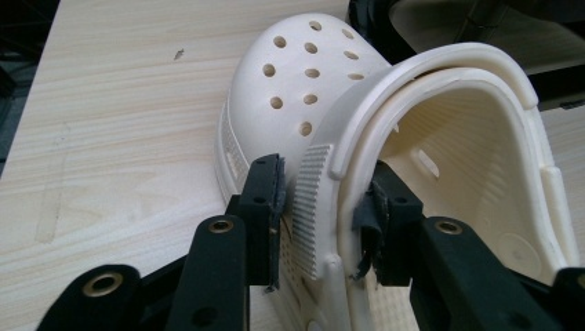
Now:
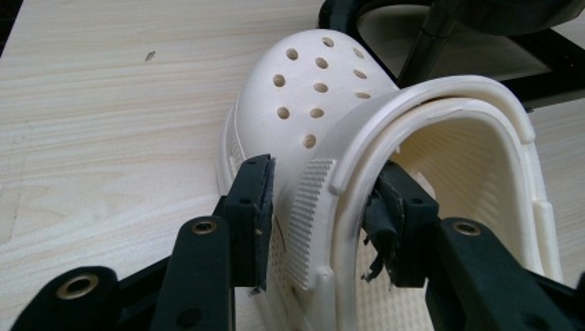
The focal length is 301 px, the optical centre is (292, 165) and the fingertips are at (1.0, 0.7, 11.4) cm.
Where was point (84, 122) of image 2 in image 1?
[118, 122]
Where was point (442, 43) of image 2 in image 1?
[491, 32]
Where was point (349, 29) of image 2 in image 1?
[377, 19]
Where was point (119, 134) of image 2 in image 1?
[151, 134]
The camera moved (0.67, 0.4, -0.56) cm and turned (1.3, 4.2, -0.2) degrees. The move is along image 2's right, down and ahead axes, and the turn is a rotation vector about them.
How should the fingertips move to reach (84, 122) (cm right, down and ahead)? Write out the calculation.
Same point in image 1: (118, 122)
Lens distortion: small
Corrected for the turn = (118, 122) rotated by (-1.3, -4.2, 0.2) degrees = (88, 126)
Disparity in x = 88 - 84 = 4 px, too small to triangulate
Depth by eye ~ 20.7 cm
Right of the camera ~ -14.5 cm
Down from the camera ~ -3.1 cm
From the fingertips = (right, down, depth) - fingertips = (-14.5, -3.1, 20.7) - (1.0, 0.7, 11.4) = (-15.5, -3.8, 9.3) cm
Between the fingers? no
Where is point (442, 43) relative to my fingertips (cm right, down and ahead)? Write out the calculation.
Same point in image 1: (491, 32)
Lens distortion: small
Corrected for the turn = (491, 32) rotated by (-1.3, -4.2, 0.2) degrees = (459, 46)
Disparity in x = 459 - 442 = 17 px
Pixels from centre = 459 - 292 = 167 px
Depth = (focal length * move right - pixels from centre * move ahead) / disparity = (301 * 0.67 - 167 * (-0.56)) / 17 = (201.67 - (-93.52)) / 17 = 295.19 / 17 = 17.4 cm
Right of the camera ~ 8.7 cm
Down from the camera ~ -7.2 cm
From the fingertips = (right, down, depth) - fingertips = (8.7, -7.2, 17.4) - (1.0, 0.7, 11.4) = (7.7, -7.9, 6.0) cm
Between the fingers? no
